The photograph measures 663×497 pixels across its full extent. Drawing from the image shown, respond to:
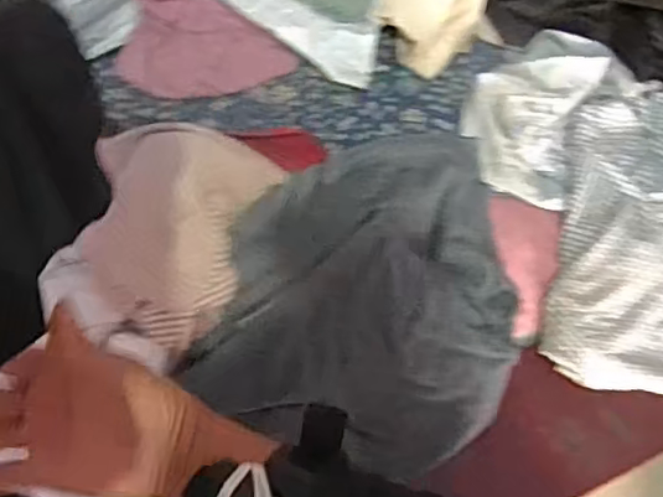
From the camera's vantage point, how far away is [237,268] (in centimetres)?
59.5

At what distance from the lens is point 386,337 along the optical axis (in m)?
0.607

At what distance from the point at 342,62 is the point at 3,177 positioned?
0.512m

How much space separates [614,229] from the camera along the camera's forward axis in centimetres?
66.2

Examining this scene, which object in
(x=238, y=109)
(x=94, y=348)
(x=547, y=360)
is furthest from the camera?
(x=238, y=109)

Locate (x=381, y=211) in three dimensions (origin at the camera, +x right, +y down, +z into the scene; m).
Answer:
(0.041, -0.032, 0.609)

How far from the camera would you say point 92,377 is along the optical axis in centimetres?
37.3

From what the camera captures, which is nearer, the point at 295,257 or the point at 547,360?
the point at 295,257

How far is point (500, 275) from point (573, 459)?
0.543 feet

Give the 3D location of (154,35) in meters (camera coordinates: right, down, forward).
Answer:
(-0.189, -0.227, 0.744)

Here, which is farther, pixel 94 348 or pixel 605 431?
pixel 605 431

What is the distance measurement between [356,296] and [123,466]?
268 millimetres

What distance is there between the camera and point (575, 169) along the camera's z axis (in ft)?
2.312

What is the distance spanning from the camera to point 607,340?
2.112ft

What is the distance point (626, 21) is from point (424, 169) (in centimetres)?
29.2

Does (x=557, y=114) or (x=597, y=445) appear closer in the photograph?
(x=597, y=445)

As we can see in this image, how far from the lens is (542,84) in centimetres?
71.0

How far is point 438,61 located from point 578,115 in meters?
0.151

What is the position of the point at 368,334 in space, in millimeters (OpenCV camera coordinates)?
(30, 70, 606)

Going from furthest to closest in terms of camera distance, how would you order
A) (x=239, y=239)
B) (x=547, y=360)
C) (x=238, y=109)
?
(x=238, y=109)
(x=547, y=360)
(x=239, y=239)

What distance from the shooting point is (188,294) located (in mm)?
572

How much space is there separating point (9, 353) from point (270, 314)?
360mm

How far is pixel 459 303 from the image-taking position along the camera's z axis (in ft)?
2.046
